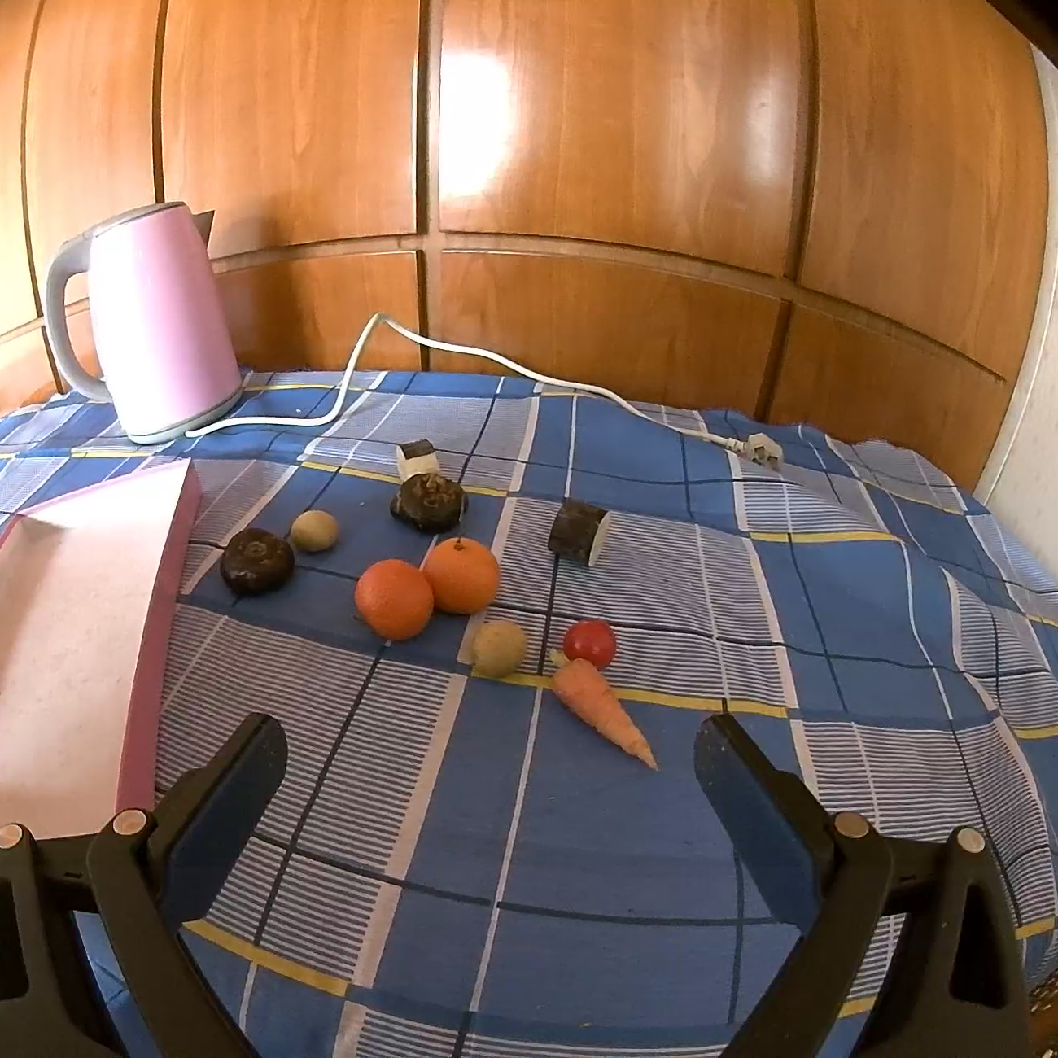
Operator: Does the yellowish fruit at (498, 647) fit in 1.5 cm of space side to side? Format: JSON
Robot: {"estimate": false}
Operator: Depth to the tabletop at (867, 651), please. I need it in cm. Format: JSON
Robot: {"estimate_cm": 24.4}
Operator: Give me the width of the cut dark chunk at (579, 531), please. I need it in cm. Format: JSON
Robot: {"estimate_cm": 3.2}
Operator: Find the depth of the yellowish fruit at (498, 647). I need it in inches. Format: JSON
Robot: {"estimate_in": 8.9}
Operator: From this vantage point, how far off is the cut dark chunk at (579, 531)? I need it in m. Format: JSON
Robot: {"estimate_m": 0.282}
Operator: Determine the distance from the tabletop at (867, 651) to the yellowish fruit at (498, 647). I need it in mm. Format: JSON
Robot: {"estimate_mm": 233}
